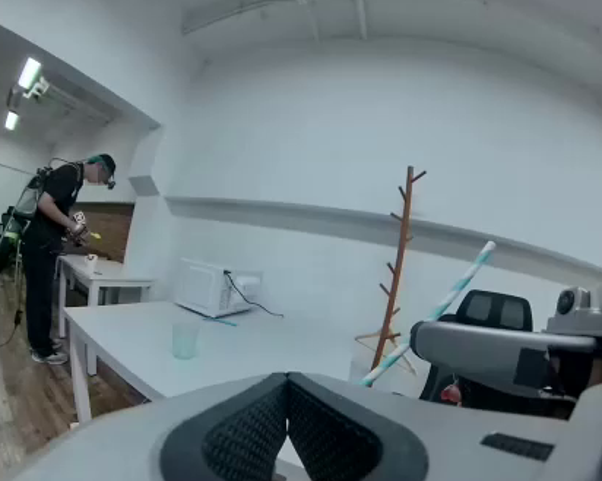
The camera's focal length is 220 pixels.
### Is pixel (329, 360) more distant from the camera than 0.4 m?
yes

### Pixel (330, 252) and pixel (333, 375): which of them is farther from the lens?
pixel (330, 252)

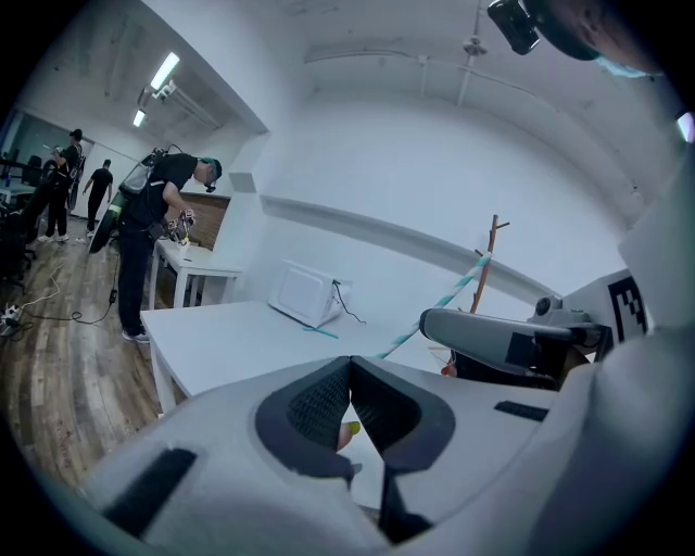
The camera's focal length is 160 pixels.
### Is pixel (216, 231) more distant from the camera than 1 m?
yes

### Pixel (242, 230) and pixel (219, 152): which of them is farther from the lens?
pixel (219, 152)

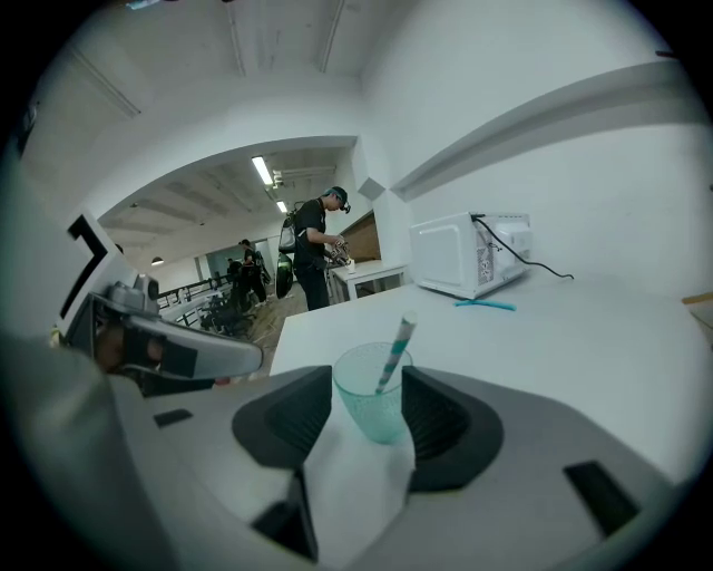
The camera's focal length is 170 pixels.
### Is pixel (300, 223) more distant from the camera than 0.7 m?
yes

### Pixel (306, 193) and pixel (266, 311): which of them is farther from the lens?
pixel (306, 193)

